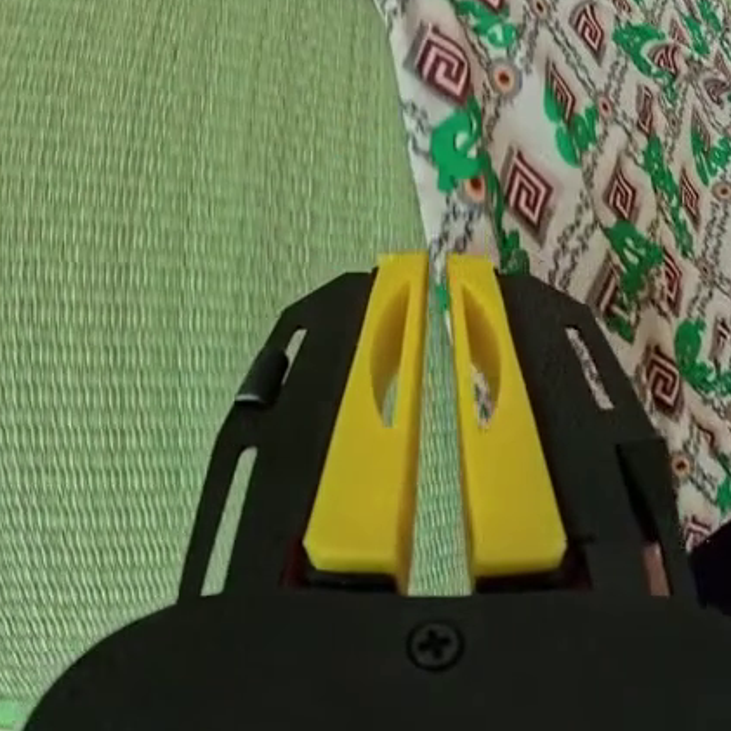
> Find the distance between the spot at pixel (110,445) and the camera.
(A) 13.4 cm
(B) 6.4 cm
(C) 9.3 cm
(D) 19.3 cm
(D) 19.3 cm
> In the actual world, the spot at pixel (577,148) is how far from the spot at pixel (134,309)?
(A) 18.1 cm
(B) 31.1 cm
(B) 31.1 cm
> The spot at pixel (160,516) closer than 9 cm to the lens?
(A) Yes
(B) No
(B) No
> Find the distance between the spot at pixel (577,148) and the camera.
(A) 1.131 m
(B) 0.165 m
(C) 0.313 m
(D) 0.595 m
(C) 0.313 m
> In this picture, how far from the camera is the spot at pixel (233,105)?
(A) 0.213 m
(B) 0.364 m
(A) 0.213 m
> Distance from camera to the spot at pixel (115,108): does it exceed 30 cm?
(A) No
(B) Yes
(A) No
